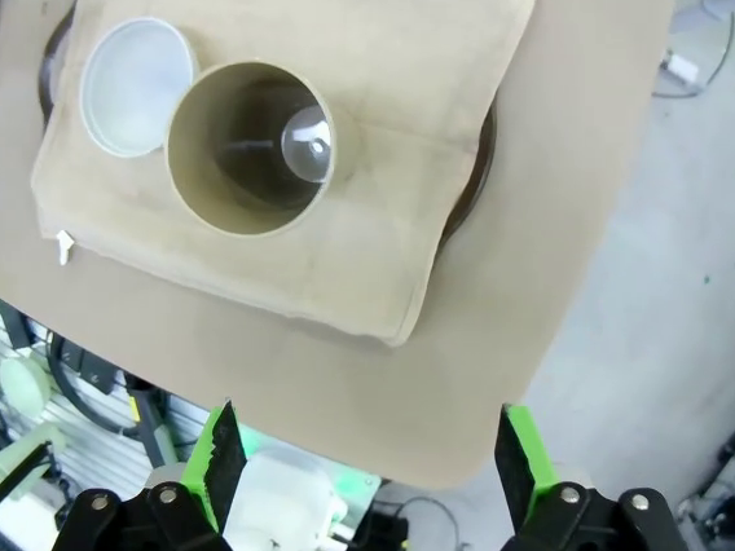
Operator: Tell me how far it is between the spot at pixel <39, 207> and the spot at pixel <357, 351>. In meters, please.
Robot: It's about 0.368 m.
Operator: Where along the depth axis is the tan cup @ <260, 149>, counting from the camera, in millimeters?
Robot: Somewhere near 332 mm.
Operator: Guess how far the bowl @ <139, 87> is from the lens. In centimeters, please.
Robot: About 34.7 cm from the camera.
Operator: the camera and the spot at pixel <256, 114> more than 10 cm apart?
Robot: Yes
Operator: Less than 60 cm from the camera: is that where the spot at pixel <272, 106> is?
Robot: Yes
